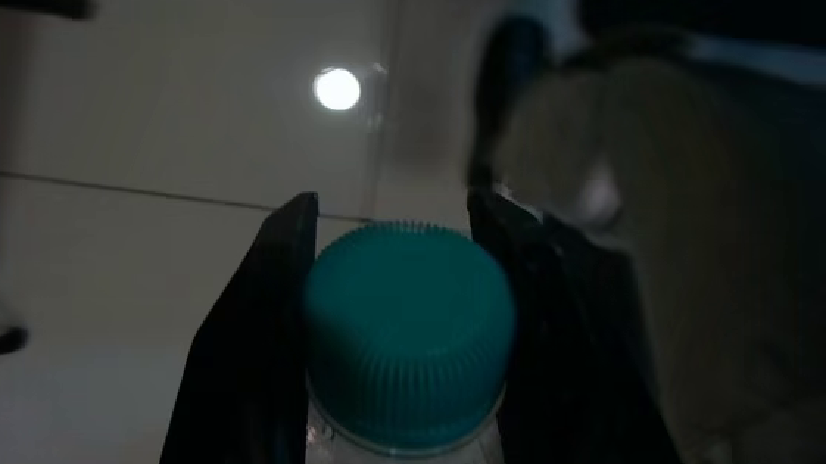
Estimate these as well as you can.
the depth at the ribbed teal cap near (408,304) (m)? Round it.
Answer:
0.07
